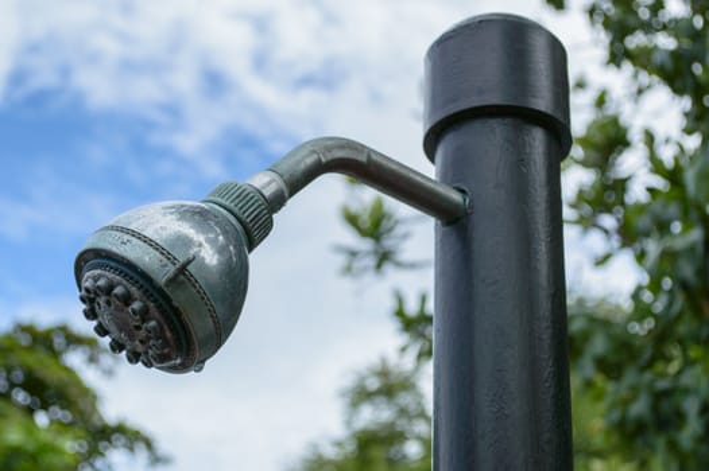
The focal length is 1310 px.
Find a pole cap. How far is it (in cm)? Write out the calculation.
Pixel: (496, 77)
Edges: (425, 81), (566, 73)
Span in the image = √((566 − 425)² + (81 − 73)²) = 141 px
Physical span ≈ 9.6 cm
Depth = focal length × physical span ÷ span in the image = 1310 × 9.6 ÷ 141 = 89.2 cm
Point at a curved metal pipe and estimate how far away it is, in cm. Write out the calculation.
Pixel: (359, 170)
Edges: (254, 175), (467, 197)
Span in the image = √((467 − 254)² + (197 − 175)²) = 214 px
Physical span ≈ 13.8 cm
Depth = focal length × physical span ÷ span in the image = 1310 × 13.8 ÷ 214 = 84.5 cm
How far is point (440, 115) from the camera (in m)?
0.892
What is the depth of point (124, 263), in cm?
73.7
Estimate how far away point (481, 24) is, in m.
0.896
